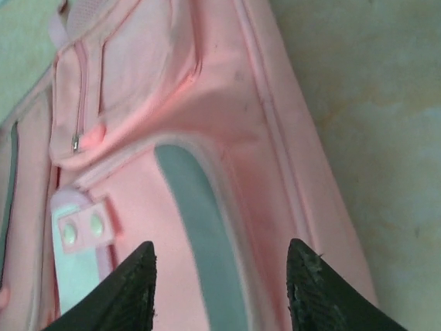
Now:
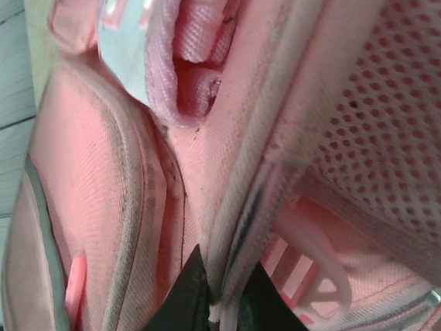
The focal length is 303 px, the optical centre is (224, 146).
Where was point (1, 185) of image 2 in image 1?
out of view
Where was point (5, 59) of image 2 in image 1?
out of view
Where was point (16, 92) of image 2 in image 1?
out of view
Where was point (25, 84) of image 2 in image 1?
out of view
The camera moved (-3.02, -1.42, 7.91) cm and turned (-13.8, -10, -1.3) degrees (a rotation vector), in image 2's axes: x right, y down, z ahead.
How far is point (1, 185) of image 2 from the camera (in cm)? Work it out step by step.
In image 1: out of view, so can't triangulate
Depth ~ 67.7 cm
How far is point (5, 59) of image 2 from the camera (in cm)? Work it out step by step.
In image 1: out of view, so can't triangulate
Depth ~ 64.1 cm
